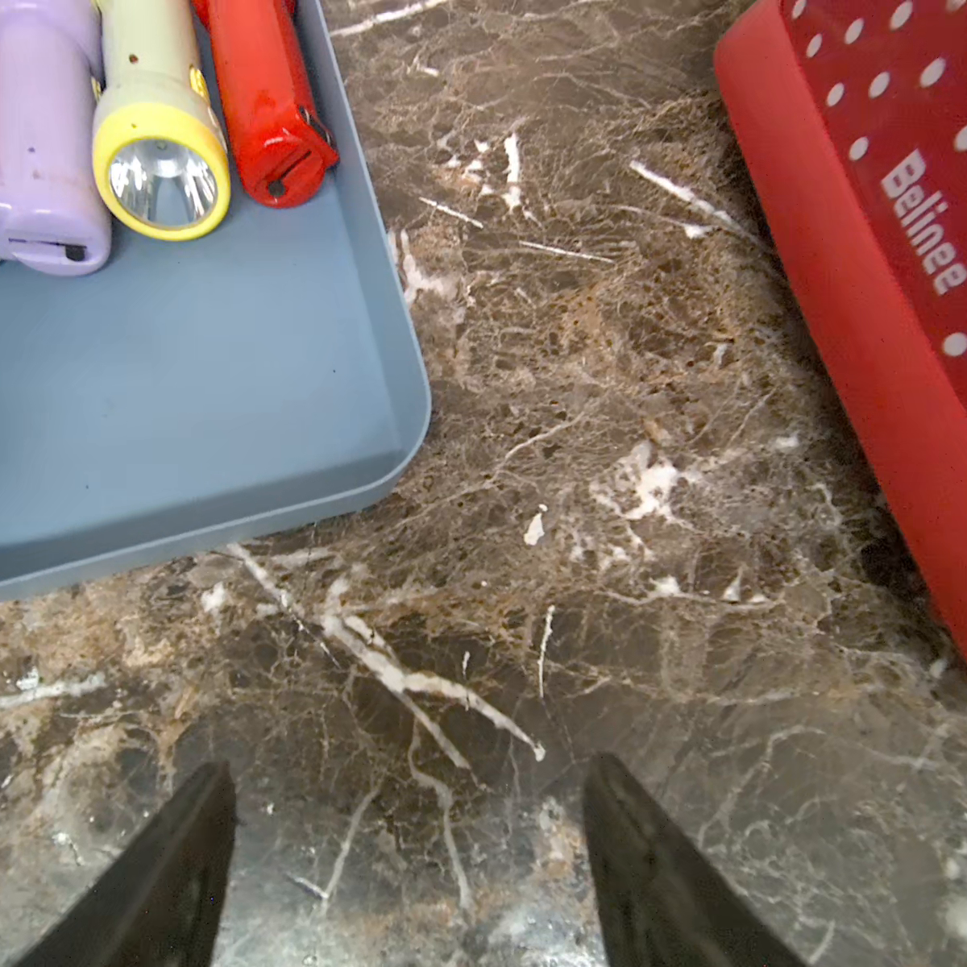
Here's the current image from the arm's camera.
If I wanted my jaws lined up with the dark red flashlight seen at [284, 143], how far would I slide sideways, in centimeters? left 4.8cm
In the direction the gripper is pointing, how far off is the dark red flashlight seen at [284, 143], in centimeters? 16.8cm
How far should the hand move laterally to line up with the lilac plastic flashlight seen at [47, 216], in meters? left 0.124m
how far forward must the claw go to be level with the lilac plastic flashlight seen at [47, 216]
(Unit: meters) 0.137m
